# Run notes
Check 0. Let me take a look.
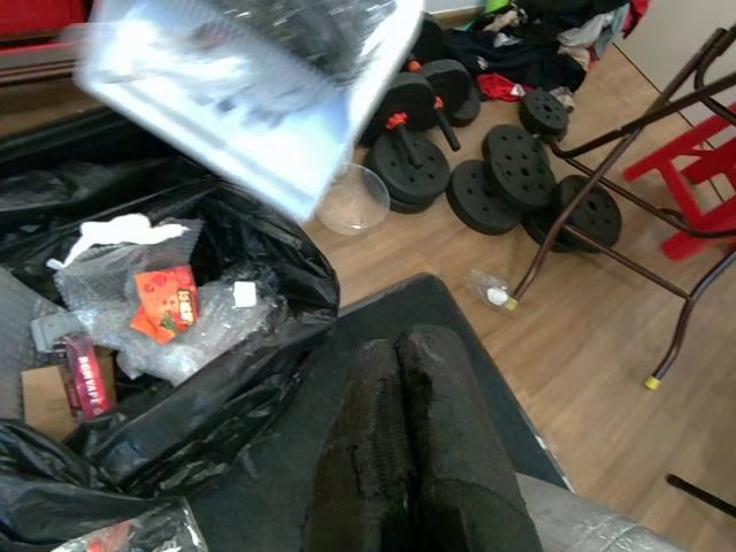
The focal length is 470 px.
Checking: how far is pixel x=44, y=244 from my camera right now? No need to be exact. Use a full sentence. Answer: In this image, the depth of pixel x=44, y=244 is roughly 565mm.
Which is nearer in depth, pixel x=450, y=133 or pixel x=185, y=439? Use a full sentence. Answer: In this photo, of pixel x=450, y=133 and pixel x=185, y=439, the one closer to the camera is pixel x=185, y=439.
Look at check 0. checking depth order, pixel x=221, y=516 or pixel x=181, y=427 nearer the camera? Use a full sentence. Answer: When pixel x=221, y=516 and pixel x=181, y=427 are compared by distance to the camera, the closer is pixel x=181, y=427.
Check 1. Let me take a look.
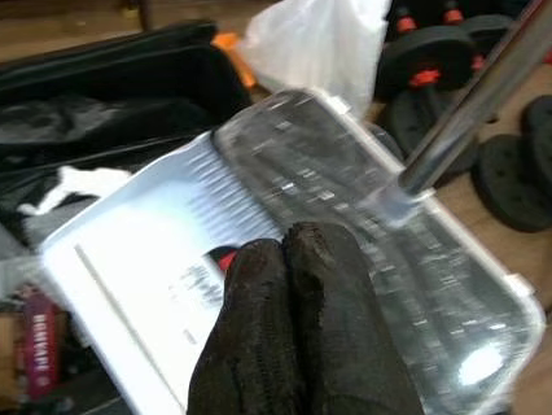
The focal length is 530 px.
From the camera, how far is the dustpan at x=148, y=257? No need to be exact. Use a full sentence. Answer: The estimated depth of the dustpan at x=148, y=257 from the camera is 378mm.
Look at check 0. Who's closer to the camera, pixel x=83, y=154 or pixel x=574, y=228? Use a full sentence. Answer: Pixel x=83, y=154 and pixel x=574, y=228 differ in depth, and the closer of them is pixel x=83, y=154.
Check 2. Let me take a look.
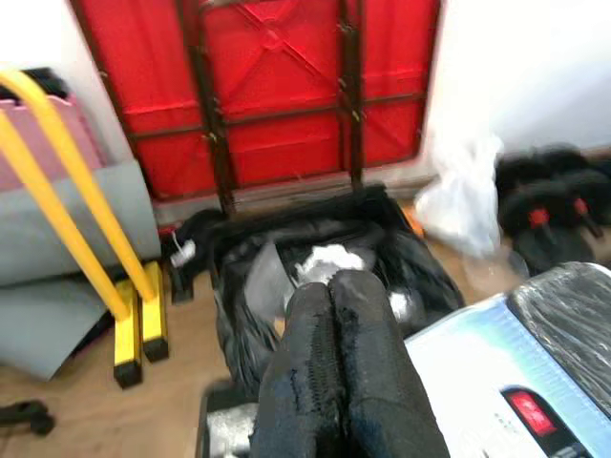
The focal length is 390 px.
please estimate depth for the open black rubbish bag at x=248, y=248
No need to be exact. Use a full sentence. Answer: The distance between the lens and the open black rubbish bag at x=248, y=248 is 927mm.
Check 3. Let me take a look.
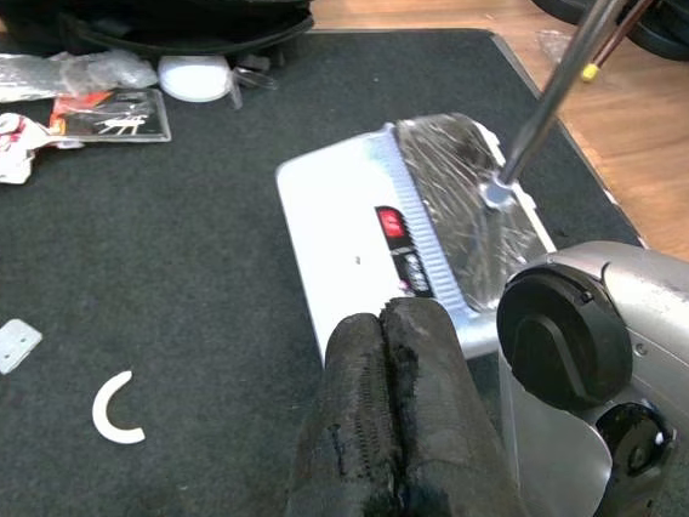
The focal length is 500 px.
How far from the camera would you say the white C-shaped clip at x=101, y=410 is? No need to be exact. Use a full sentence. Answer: Along the camera's viewing axis, the white C-shaped clip at x=101, y=410 is 443mm out.
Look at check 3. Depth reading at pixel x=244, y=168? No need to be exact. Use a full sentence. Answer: The distance from the camera to pixel x=244, y=168 comes out to 621mm.
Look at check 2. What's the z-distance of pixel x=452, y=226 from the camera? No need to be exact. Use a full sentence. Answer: The image puts pixel x=452, y=226 at a depth of 1199mm.
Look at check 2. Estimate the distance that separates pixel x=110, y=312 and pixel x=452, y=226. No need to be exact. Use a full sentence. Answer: The real-world distance between pixel x=110, y=312 and pixel x=452, y=226 is approximately 1042mm.
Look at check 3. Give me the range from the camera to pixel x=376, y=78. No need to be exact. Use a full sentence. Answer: The distance from the camera to pixel x=376, y=78 is 765mm.
